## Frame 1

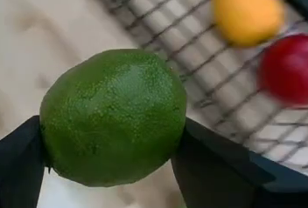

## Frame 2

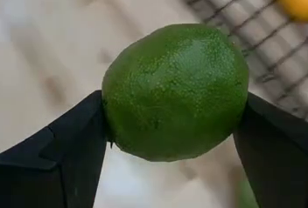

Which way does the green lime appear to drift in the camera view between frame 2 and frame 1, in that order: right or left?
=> left
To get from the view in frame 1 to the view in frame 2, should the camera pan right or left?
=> left
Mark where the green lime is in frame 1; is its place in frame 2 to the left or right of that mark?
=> right
